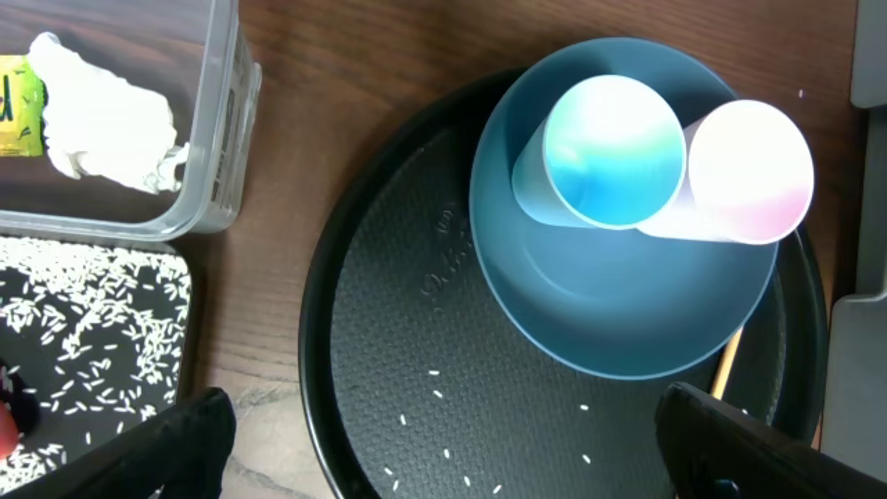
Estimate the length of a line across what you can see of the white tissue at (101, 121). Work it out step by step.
Real size ≈ 5.9 cm
Endpoints: (71, 176), (125, 81)
Size in the image = √((125 - 71)² + (176 - 81)²) = 109 px
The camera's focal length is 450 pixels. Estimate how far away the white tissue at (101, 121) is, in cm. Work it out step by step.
Distance = focal length × real size / size in the image = 450 × 5.9 / 109 = 24.4 cm
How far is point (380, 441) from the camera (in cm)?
27.6
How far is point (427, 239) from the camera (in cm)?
28.8
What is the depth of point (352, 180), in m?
0.266
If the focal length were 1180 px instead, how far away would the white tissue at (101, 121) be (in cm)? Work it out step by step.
Distance = focal length × real size / size in the image = 1180 × 5.9 / 109 = 63.9 cm
